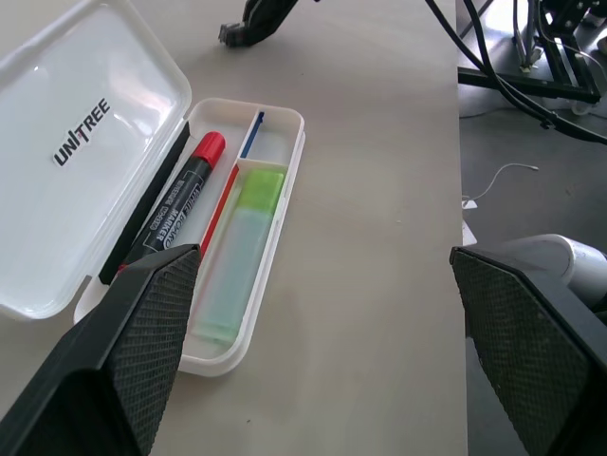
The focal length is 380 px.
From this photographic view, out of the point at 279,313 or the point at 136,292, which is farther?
the point at 279,313

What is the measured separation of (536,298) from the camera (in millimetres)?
69

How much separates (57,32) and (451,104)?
284 mm

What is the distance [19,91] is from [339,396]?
0.200 metres

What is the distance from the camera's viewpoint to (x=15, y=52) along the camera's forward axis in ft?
0.514

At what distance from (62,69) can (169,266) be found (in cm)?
15.9

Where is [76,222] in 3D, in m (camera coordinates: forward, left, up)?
(0.188, 0.115, 0.003)

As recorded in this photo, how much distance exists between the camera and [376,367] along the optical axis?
190 mm

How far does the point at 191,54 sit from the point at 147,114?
0.504 feet

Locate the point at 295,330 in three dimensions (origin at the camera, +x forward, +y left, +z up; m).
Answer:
(0.201, 0.004, -0.054)

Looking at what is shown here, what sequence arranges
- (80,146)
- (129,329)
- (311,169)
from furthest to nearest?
(311,169)
(80,146)
(129,329)

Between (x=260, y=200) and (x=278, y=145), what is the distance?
0.174ft

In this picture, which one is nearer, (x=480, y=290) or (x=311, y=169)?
(x=480, y=290)

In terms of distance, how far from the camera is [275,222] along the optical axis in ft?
0.741

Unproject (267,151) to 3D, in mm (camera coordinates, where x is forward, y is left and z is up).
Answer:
(276, 26, 57)

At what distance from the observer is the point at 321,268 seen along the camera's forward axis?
223 mm

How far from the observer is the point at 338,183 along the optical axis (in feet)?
0.856

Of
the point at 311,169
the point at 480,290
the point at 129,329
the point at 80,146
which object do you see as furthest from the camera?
the point at 311,169

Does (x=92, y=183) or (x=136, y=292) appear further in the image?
(x=92, y=183)

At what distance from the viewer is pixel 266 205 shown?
247 millimetres

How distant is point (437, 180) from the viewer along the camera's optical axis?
0.269m

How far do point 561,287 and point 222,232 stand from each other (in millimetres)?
192

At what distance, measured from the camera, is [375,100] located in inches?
12.59
